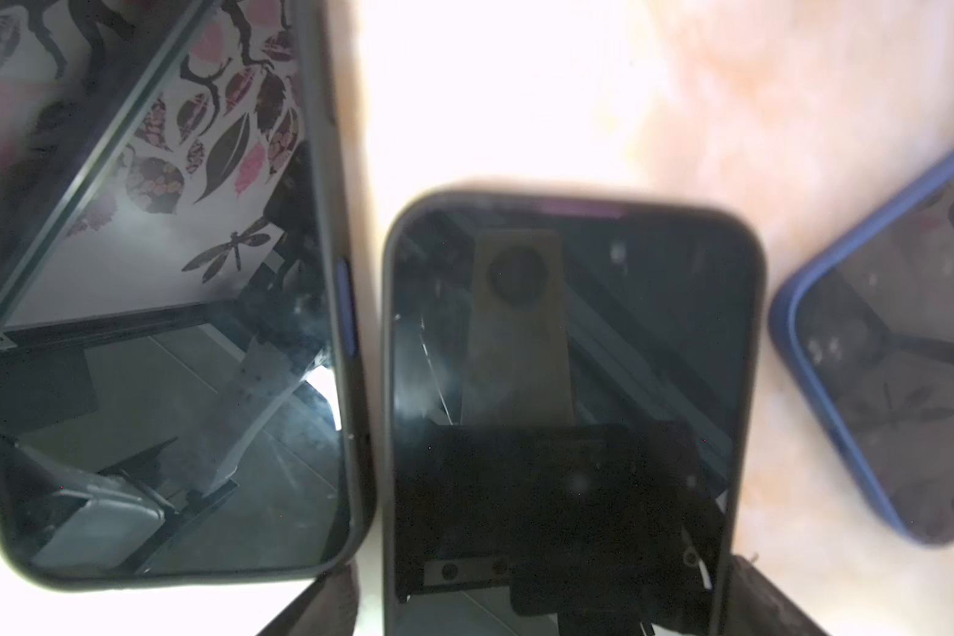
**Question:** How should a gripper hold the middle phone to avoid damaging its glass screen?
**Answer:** Gently, by its side edges

**Question:** Where does the blue-rimmed phone located at <953, 354> sit laterally compared with the fingertips? A rough figure will do.
**Answer:** Should be 92 mm to the right.

**Question:** Before approaching the grey-cased phone located at <156, 318>, how far must I move horizontally and vertically to be lined up? A rough figure will do.
**Answer:** Go 69 mm to the left and 57 mm up.

**Question:** How far is the grey-cased phone located at <156, 318> in front of your fingers, counting only the direction they point? A rough figure will do.
**Answer:** It's 10 mm.

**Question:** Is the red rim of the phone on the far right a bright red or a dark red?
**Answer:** Blue

**Question:** How far away from the viewer does the blue-rimmed phone located at <953, 354> sit? A rough figure will do.
**Answer:** That's 88 mm.

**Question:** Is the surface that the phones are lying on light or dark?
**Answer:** Light

